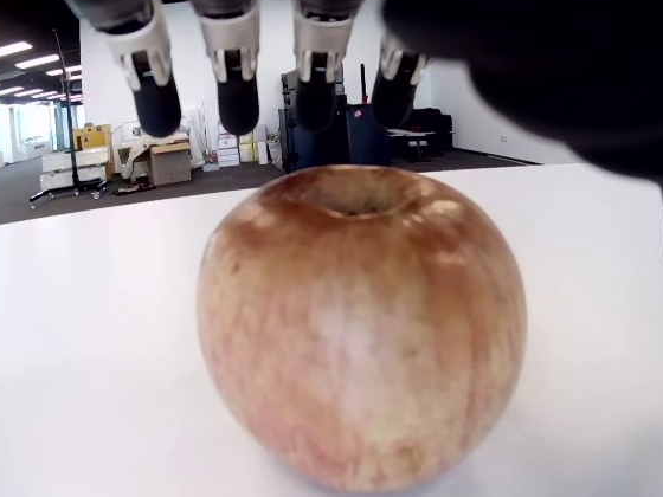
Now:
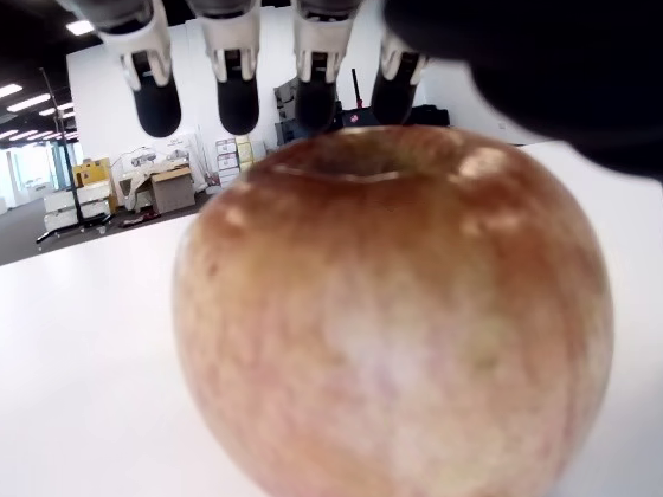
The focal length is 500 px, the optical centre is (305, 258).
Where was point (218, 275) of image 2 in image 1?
[239, 271]
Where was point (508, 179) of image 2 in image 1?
[449, 228]
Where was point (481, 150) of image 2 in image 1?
[436, 203]
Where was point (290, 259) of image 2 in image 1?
[291, 269]
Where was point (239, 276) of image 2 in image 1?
[255, 275]
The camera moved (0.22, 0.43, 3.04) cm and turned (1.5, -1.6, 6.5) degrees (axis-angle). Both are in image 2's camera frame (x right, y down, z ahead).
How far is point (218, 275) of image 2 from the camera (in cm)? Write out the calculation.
Same point in image 1: (239, 271)
Lens distortion: small
Corrected for the turn = (239, 271) rotated by (-1.5, 1.6, -6.5) degrees = (256, 291)
Parallax in x = 256 - 218 = 38 px
Pixels from centre = 256 - 305 = -49 px
Depth = (focal length × move right - pixels from centre × move ahead) / parallax = (500 × 0.22 - (-49) × 3.04) / 38 = (110 - (-148.96)) / 38 = 258.96 / 38 = 6.8 cm
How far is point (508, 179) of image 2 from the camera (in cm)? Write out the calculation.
Same point in image 1: (449, 228)
Lens distortion: too large to triangulate
Depth ≈ 6.4 cm
